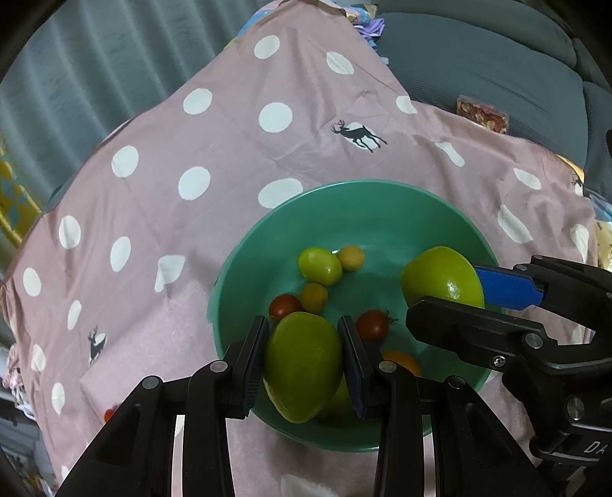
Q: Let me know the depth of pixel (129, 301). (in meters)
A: roughly 0.291m
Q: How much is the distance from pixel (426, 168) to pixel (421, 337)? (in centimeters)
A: roughly 33.9cm
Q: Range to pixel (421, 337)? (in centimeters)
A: roughly 7.7cm
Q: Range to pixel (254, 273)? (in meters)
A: roughly 0.205m
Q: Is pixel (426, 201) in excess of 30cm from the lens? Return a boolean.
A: false
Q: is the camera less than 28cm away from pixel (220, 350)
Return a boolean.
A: true
